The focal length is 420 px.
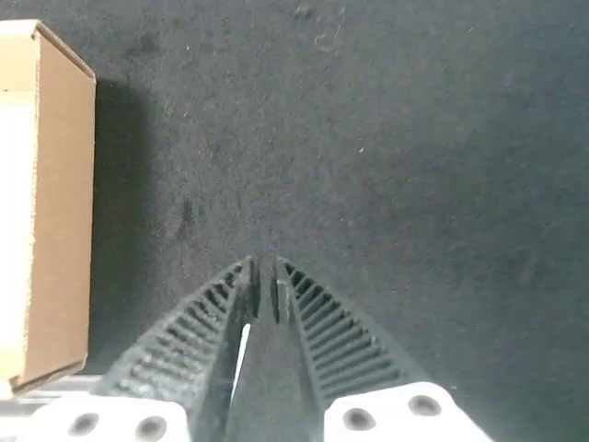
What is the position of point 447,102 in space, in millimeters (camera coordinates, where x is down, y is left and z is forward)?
(-56, -79, 208)

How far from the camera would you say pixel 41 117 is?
6.94 inches

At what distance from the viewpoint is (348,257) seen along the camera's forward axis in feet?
0.665

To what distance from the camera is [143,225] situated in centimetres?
21.2

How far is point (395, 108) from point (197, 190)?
0.108 m

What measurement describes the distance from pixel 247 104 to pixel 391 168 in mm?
80

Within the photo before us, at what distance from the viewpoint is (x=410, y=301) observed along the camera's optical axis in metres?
0.198

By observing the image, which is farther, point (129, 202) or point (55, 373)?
point (129, 202)

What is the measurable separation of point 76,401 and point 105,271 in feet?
0.468

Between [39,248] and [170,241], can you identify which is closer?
[39,248]

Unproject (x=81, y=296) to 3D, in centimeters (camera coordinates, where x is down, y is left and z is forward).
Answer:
(3.9, 10.0, 20.2)

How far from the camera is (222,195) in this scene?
0.692 ft

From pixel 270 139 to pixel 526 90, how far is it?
0.128 meters

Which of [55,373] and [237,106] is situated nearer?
[55,373]

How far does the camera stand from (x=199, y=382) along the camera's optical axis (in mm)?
84

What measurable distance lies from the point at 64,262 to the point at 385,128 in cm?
16.3

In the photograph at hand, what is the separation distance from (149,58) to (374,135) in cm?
12.4

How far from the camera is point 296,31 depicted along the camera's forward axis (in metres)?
0.217

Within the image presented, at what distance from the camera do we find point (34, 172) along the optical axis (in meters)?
0.171

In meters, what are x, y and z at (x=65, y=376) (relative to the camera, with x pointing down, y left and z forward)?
(0.073, 0.102, 0.191)

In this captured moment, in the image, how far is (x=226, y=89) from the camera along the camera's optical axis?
0.709 ft
